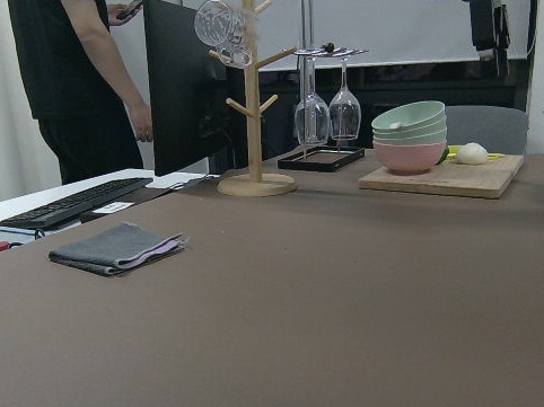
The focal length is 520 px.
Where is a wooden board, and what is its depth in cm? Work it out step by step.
Location: (488, 179)
Edge pixels: (360, 187), (513, 176)
Apparent size = sqrt((513 - 360)^2 + (187 - 176)^2) = 153 px
Actual size ≈ 26.4 cm
Depth = focal length * actual size / apparent size = 520 * 26.4 / 153 = 89.7 cm
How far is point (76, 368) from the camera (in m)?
0.410
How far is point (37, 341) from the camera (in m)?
0.455
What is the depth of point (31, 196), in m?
1.433
